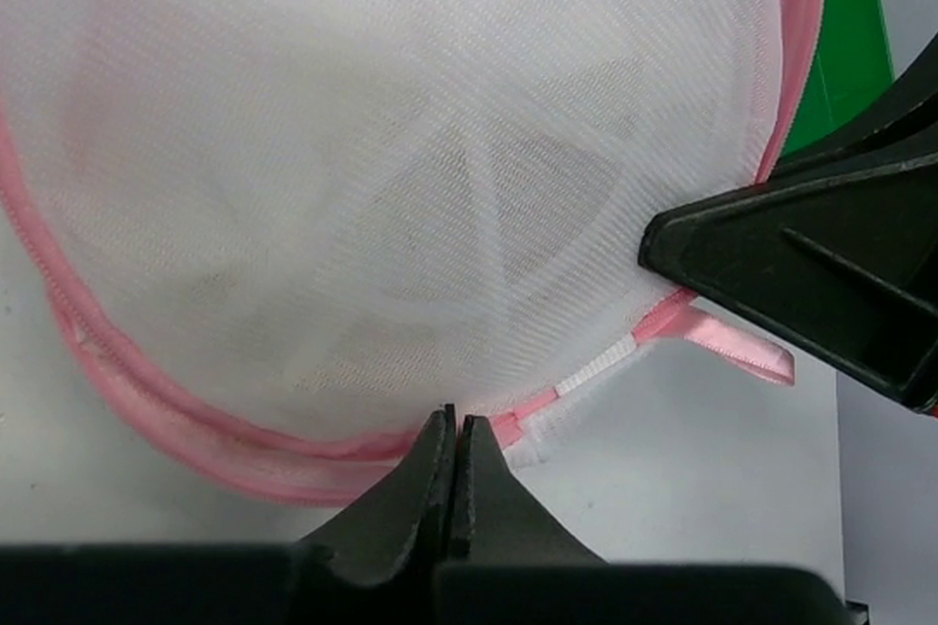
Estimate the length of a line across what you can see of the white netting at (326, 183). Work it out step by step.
Actual size ≈ 15.2 cm
Edges: (28, 183), (741, 183)
Apparent size = 741 − 28 = 713 px
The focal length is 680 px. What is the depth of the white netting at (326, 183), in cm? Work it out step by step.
Distance = focal length × actual size ÷ apparent size = 680 × 15.2 ÷ 713 = 14.5 cm
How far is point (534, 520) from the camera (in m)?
0.087
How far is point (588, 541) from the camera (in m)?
0.348
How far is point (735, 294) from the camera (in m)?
0.168
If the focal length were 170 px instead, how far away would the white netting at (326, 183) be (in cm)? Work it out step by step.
Distance = focal length × actual size ÷ apparent size = 170 × 15.2 ÷ 713 = 3.6 cm
